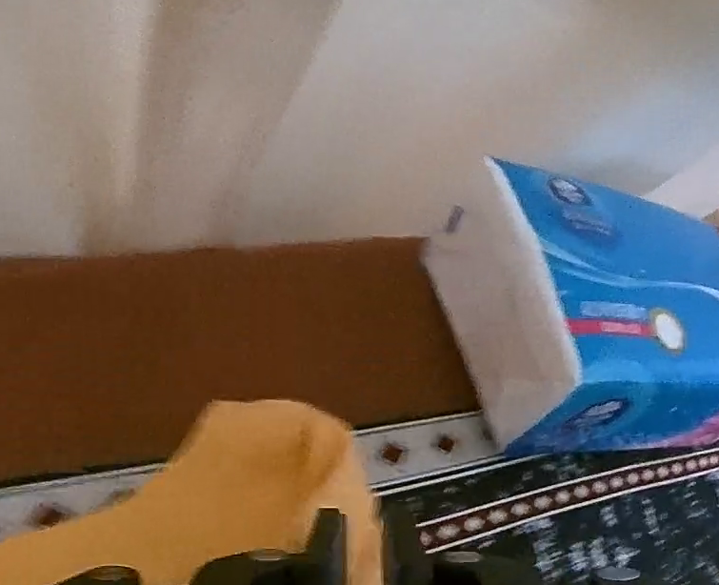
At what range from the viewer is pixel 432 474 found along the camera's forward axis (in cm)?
23.0

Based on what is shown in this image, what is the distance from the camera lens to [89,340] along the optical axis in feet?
0.678

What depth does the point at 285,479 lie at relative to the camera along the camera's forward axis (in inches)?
7.07

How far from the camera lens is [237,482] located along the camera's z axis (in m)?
0.176

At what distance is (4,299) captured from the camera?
201 mm

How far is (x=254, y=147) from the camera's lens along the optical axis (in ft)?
0.681

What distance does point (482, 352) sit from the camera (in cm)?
24.8

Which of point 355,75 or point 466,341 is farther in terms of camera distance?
point 466,341

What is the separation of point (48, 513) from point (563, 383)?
0.155 metres

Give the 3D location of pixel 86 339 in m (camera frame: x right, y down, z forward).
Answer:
(-0.084, 0.013, 0.206)

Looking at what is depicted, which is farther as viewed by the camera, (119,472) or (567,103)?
(567,103)

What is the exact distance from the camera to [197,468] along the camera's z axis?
0.578ft

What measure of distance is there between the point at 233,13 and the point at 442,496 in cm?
16.1

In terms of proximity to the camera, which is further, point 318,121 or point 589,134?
point 589,134

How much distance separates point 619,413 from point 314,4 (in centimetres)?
16.1

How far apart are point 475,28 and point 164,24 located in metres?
0.087

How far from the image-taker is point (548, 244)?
0.760ft

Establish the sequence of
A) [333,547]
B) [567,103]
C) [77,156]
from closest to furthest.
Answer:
[333,547] < [77,156] < [567,103]

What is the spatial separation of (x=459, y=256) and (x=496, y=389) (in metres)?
0.054

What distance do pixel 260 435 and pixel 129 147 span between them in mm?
88

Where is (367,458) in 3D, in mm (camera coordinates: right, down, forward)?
(2, 53, 222)

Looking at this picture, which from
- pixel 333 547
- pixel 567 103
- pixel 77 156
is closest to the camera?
pixel 333 547

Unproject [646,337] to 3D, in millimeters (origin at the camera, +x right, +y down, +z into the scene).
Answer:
(95, 14, 222)
